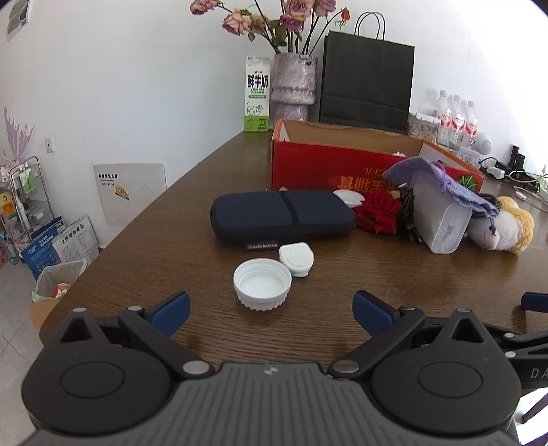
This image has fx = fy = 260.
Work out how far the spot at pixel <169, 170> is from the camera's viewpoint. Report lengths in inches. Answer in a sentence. The camera sees the spot at pixel <169, 170> at a depth of 37.4 inches.
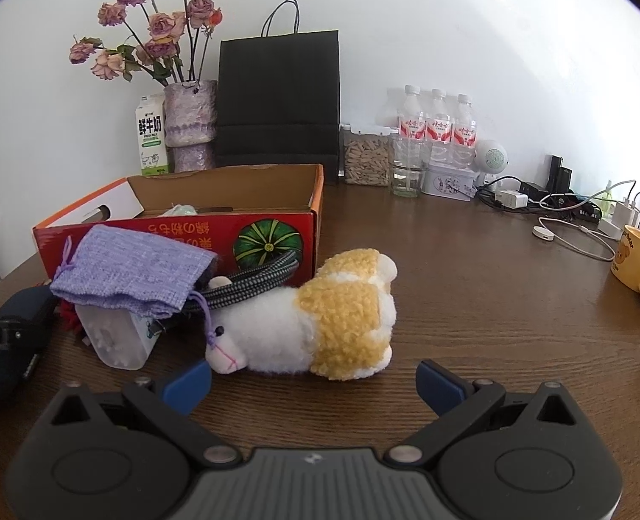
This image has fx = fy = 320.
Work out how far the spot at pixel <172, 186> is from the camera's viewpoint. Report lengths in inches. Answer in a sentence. The camera sees the spot at pixel <172, 186> at a depth of 18.2 inches.
